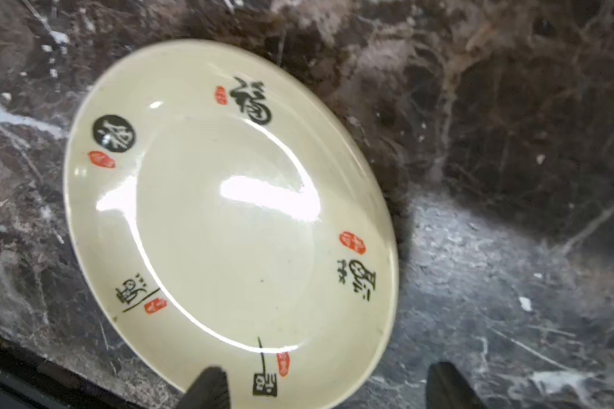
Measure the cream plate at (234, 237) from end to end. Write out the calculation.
Physical span ~ 14.8 cm
Opposite edges: (117, 63), (345, 397)
Span in pixels = sqrt((345 - 117)**2 + (397 - 63)**2) = 404 px
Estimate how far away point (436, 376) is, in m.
0.09
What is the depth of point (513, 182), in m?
0.13
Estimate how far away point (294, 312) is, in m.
0.17
